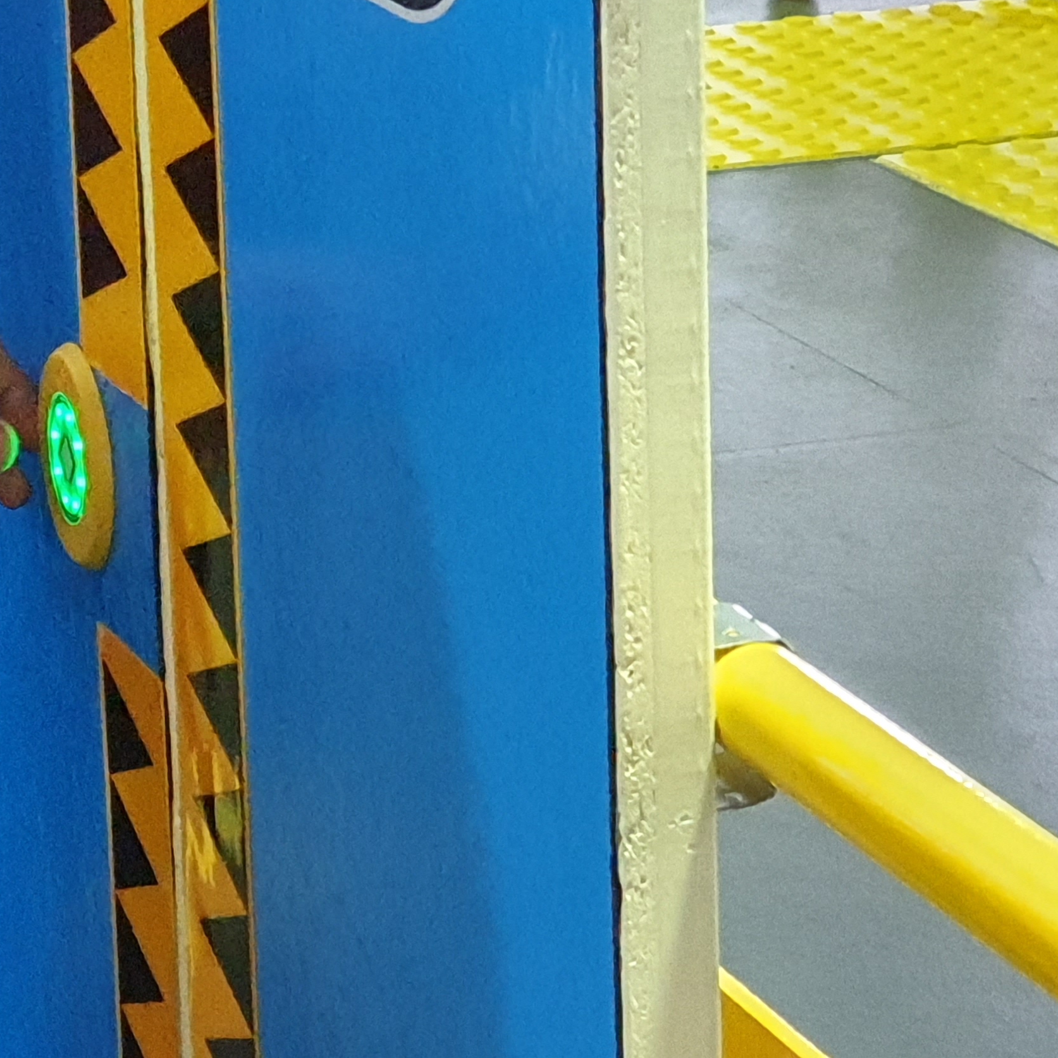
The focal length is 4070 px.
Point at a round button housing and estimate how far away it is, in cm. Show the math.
Location: (76, 457)
Opposite edges: (64, 344), (92, 569)
Apparent size = sqrt((92 - 64)^2 + (569 - 344)^2) = 227 px
True size: about 8.9 cm
Distance from the camera = focal length * true size / apparent size = 4070 * 8.9 / 227 = 159.6 cm
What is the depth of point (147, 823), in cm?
161.7
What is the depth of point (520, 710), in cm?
132.7
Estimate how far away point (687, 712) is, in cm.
127.8
